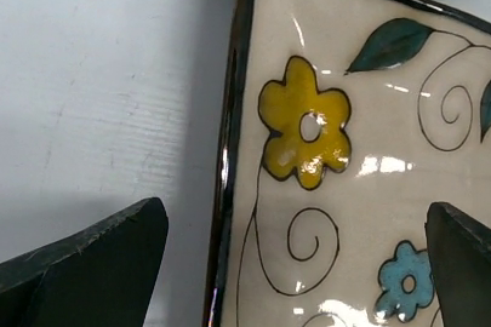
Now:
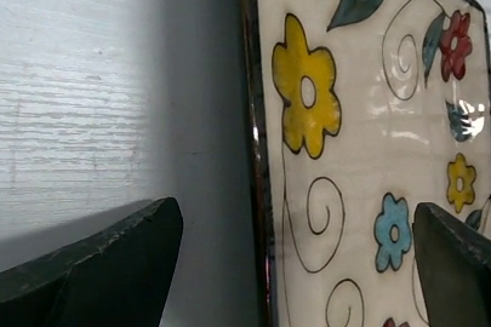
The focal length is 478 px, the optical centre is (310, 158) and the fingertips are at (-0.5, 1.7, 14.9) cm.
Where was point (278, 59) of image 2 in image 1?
[269, 94]
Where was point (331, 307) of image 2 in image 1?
out of view
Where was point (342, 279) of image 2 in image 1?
[325, 311]
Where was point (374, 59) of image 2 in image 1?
[405, 106]
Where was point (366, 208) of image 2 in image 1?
[372, 250]
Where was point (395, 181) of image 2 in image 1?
[420, 230]
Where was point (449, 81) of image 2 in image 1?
out of view
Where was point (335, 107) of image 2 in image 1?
[344, 145]
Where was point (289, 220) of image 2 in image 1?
[256, 238]
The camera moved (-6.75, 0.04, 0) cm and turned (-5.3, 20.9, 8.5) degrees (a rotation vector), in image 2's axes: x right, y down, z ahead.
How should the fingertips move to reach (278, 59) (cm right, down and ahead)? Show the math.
In image 1: (269, 94)
Lens distortion: small
Without the rotation = (269, 94) rotated by (5.3, -20.9, -8.5) degrees = (63, 60)
Shift in x = 63 − 278 = -215 px
Pixels from centre = 63 − 310 = -247 px
Depth = (focal length × move right − pixels from centre × move ahead) ÷ shift = (478 × (-6.75) − (-247) × 0) ÷ (-215) = (-3226.5 − 0) ÷ (-215) = -3226.5 ÷ (-215) = 15.0 cm
Right of the camera = (x − centre x) × depth ÷ focal length = (278 − 310) × 15.0 ÷ 478 = -1.0 cm
Down from the camera = (y − centre y) × depth ÷ focal length = (59 − 158) × 15.0 ÷ 478 = -3.1 cm
Offset = (right, down, depth) − fingertips = (-1.0, -3.1, 15.0) − (-0.5, 1.7, 14.9) = (-0.5, -4.8, 0.1) cm
Would the fingertips close on that exact spot? no
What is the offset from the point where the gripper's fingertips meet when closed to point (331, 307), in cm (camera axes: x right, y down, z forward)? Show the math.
In image 1: out of view, so can't triangulate
Depth by eye ≈ 17.9 cm
Right of the camera = (x − centre x) × depth ÷ focal length = (331 − 310) × 17.9 ÷ 478 = 0.8 cm
Down from the camera = (y − centre y) × depth ÷ focal length = (307 − 158) × 17.9 ÷ 478 = 5.6 cm
Offset = (right, down, depth) − fingertips = (0.8, 5.6, 17.9) − (-0.5, 1.7, 14.9) = (1.3, 3.9, 3.0) cm
Would the fingertips close on that exact spot? no
